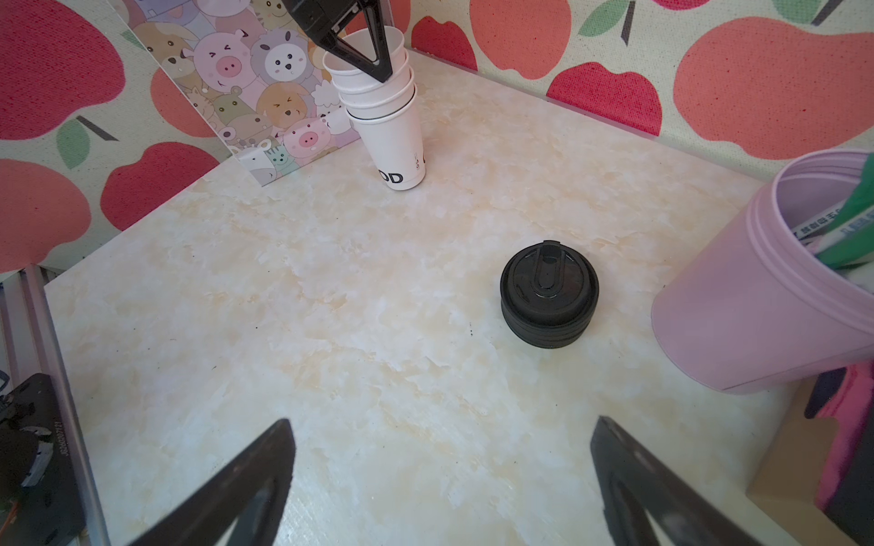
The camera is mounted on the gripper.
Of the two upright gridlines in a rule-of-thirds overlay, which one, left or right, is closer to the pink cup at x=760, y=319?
right
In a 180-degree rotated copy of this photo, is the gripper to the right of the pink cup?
yes
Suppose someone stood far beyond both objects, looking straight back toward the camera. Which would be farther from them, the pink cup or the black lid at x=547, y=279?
the pink cup
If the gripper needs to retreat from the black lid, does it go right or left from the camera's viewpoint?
left
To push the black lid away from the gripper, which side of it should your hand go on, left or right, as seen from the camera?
left
